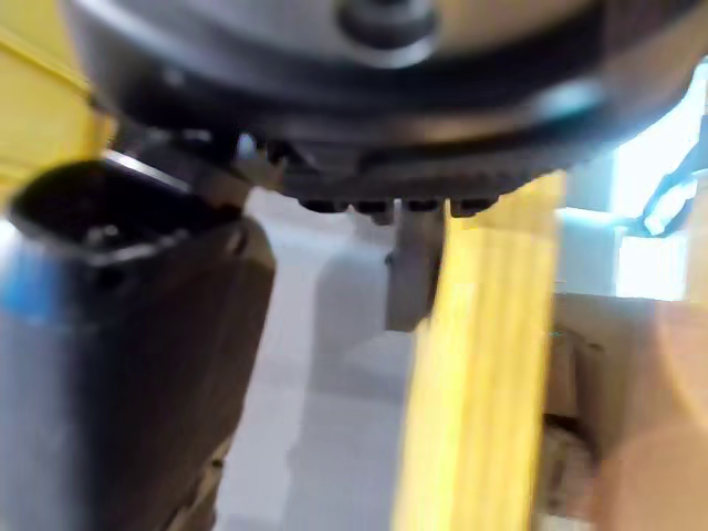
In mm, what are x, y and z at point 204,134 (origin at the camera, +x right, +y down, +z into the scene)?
(-25, -22, 54)

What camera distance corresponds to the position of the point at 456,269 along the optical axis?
0.149m

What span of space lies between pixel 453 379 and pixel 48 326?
13.6 cm

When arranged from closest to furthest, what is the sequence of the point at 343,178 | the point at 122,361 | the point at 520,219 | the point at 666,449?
the point at 122,361 < the point at 343,178 < the point at 520,219 < the point at 666,449

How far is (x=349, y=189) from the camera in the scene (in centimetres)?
6.9

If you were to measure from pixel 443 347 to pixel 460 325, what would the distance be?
2.2 centimetres

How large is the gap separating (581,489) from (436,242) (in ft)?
1.060

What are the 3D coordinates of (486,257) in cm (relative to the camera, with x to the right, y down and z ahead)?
(5.3, -0.7, 14.1)

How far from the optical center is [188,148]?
5.4cm

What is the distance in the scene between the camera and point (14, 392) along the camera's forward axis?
0.142 ft

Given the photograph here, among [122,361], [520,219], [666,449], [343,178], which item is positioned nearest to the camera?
[122,361]

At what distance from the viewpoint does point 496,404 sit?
0.143m

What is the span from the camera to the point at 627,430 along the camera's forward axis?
1.052 ft

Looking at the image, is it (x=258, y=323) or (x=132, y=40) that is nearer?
(x=132, y=40)

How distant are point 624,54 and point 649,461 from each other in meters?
0.429

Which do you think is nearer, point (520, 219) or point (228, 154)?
point (228, 154)

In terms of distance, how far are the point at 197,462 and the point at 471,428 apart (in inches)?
4.64

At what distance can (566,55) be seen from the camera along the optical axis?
44mm

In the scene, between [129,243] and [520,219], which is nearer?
[129,243]

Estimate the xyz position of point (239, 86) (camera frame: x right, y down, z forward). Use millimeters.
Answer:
(-17, -26, 46)

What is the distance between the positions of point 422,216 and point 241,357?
0.155 metres

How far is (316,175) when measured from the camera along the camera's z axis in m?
0.063

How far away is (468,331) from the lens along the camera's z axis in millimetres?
143
